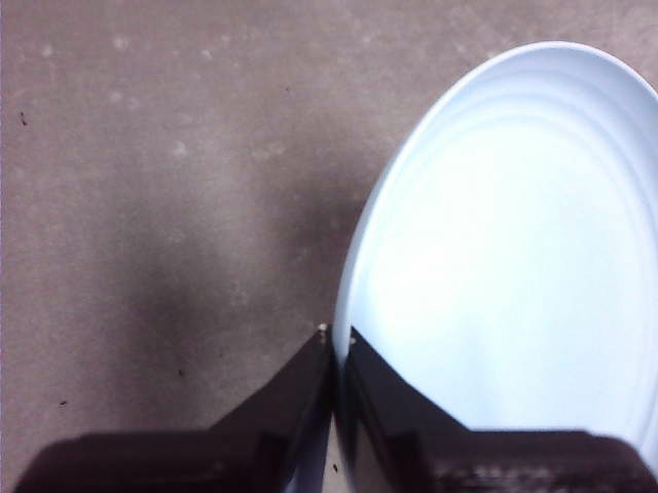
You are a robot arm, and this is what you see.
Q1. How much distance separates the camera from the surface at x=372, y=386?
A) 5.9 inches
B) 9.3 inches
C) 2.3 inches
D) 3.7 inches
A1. D

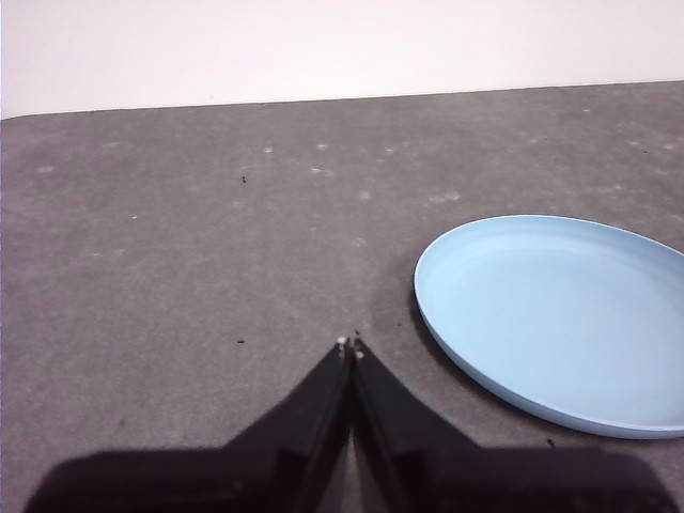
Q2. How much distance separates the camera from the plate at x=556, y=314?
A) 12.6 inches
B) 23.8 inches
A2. A

